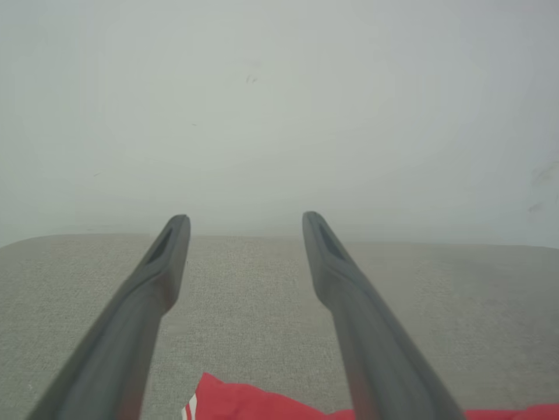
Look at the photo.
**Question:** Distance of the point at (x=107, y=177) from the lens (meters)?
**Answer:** about 0.590 m

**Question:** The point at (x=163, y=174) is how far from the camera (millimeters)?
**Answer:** about 601 mm

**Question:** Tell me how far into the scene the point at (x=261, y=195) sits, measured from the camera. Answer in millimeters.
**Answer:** about 648 mm

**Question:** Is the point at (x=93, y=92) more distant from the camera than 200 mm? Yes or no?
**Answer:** yes

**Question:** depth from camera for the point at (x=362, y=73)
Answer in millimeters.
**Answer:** about 562 mm

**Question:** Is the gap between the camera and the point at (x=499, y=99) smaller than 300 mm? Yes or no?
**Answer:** no

